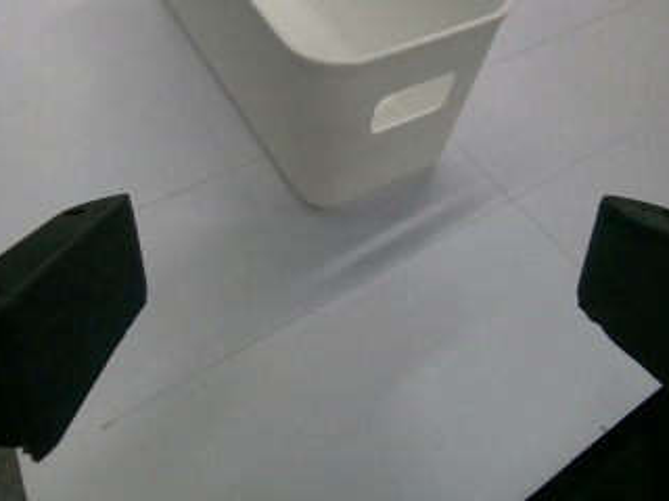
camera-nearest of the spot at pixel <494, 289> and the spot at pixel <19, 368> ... the spot at pixel <19, 368>
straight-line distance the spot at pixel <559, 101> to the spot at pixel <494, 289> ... 150 millimetres
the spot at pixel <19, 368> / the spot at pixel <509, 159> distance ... 253 millimetres
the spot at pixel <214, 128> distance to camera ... 260 millimetres
